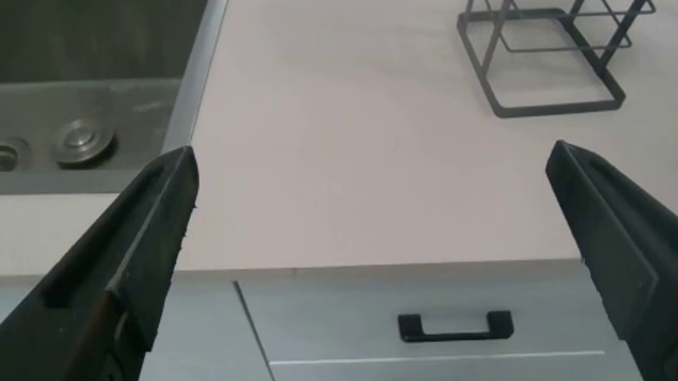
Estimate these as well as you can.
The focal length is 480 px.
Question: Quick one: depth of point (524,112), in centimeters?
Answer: 43.1 cm.

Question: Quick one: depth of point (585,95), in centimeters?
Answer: 45.1 cm.

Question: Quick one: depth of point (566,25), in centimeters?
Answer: 52.4 cm.

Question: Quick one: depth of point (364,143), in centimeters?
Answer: 40.9 cm.

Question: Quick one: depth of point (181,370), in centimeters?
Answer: 53.9 cm.

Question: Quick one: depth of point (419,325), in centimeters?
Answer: 45.3 cm.

